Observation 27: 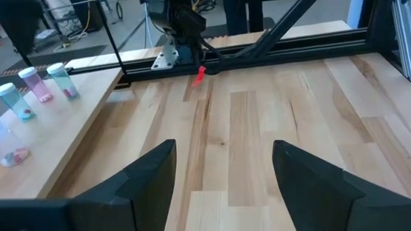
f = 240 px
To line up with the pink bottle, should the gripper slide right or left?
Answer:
Left.
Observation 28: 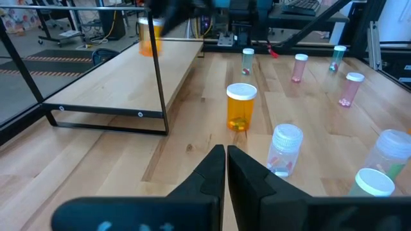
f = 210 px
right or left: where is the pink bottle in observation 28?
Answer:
Right.
